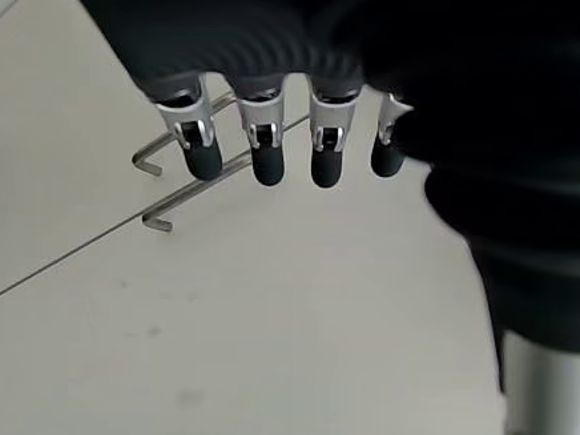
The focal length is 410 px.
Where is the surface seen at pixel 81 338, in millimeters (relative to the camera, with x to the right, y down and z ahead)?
(-191, 112, 408)

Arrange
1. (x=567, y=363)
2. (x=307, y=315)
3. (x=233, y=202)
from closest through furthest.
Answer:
(x=567, y=363) → (x=307, y=315) → (x=233, y=202)

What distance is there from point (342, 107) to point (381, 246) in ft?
0.518

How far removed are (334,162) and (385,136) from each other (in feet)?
0.122

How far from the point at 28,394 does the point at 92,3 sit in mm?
474

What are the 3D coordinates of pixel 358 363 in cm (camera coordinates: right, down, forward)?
(4.8, 10.2, 28.5)

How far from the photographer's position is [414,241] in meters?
0.271

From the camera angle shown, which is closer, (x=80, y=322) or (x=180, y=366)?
(x=180, y=366)

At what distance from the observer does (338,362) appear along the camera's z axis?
0.291 metres

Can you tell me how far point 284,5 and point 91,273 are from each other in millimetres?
398

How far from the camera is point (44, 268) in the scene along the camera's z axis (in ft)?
1.438

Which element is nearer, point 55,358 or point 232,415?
point 232,415

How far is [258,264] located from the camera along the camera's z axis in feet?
1.073

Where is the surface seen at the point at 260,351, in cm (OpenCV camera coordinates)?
(-2.2, 10.3, 32.1)

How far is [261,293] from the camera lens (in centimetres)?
32.4

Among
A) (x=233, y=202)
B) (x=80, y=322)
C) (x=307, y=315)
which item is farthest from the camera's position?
(x=80, y=322)

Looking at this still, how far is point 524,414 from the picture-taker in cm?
7.7

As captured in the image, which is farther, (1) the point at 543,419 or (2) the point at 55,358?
(2) the point at 55,358

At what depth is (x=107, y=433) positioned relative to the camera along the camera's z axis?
38.6cm

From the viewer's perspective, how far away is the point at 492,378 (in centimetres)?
24.2

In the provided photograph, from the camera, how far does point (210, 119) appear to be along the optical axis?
0.159m

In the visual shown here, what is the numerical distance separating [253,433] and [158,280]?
0.148 metres

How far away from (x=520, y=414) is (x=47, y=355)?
455 millimetres
